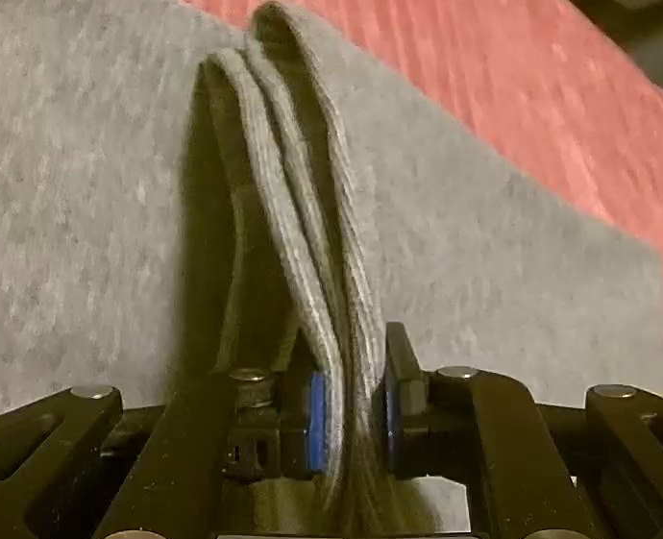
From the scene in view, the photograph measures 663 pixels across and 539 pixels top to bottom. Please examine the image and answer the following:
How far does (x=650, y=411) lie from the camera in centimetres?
9.1

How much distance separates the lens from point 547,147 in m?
0.470

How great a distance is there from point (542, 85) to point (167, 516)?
50.4 centimetres

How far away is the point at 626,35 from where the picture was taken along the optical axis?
1833 mm

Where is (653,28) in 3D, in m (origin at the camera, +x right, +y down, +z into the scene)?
(0.889, -0.643, 1.778)

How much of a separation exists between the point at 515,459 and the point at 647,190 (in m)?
0.562

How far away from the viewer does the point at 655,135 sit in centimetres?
67.5

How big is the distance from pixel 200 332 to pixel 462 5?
0.363 m

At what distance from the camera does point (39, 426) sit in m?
0.090

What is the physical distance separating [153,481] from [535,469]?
43 mm

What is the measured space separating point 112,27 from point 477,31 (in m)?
0.320

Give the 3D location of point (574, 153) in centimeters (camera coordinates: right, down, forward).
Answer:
(17.5, -8.1, 50.1)

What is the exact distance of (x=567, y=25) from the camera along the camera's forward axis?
64.3cm

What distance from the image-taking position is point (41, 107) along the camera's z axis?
20.3 cm

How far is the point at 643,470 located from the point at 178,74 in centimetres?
20.1

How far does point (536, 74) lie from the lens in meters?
0.519

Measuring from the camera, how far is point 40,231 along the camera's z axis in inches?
7.49

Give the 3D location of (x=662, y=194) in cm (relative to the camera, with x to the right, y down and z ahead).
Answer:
(29.8, -6.1, 60.6)

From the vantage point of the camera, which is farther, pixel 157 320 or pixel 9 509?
pixel 157 320
